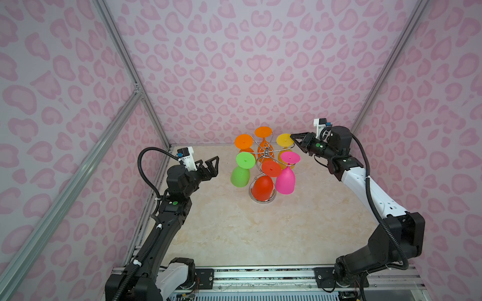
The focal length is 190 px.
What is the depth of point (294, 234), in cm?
86.5
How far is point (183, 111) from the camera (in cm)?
107.1
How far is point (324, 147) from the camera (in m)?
0.676
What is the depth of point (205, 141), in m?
1.251
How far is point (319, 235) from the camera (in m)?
0.863
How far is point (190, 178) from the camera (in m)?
0.654
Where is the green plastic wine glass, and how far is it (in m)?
(245, 161), 0.712 m
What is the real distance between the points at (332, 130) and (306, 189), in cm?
47.3
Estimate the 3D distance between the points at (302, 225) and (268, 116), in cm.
62.4
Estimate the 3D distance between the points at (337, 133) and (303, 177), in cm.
49.8
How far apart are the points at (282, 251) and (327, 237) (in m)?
0.219
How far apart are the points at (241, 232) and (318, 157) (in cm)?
48.3
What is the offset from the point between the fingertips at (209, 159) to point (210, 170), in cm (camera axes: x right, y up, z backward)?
2.1, -4.4, 8.3
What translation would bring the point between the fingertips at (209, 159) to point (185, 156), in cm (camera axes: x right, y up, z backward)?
-6.2, 0.7, 11.8
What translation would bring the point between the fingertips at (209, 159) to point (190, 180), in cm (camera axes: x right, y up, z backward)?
-4.1, -7.6, 12.5
